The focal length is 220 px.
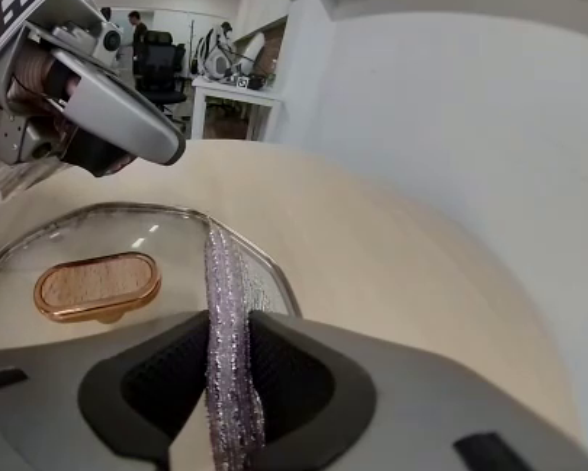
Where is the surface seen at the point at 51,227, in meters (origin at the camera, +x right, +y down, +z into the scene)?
(-0.251, 0.004, 0.142)

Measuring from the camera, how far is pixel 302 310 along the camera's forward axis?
0.222 m

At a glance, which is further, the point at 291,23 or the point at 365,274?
the point at 291,23

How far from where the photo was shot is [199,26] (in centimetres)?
312.3

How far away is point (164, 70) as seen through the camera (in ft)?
5.981

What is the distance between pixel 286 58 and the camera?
4.033 feet

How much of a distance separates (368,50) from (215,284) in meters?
1.212

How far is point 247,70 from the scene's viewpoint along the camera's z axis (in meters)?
1.203

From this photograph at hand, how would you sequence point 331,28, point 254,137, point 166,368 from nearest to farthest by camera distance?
point 166,368 → point 331,28 → point 254,137

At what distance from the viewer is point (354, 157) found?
40.14 inches

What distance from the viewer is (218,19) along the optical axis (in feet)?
10.491

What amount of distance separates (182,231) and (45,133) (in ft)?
0.567

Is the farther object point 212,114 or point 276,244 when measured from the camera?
point 212,114

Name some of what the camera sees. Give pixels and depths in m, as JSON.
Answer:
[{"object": "silvery scrubber", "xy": [227, 259], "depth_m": 0.110}, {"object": "lid", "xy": [116, 237], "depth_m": 0.185}]

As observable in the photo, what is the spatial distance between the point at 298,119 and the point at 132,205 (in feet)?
4.704

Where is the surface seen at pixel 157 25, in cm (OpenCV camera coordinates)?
(-270.4, -454.6, 274.8)

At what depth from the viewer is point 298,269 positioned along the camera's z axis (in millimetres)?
260

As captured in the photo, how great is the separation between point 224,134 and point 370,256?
2.623m
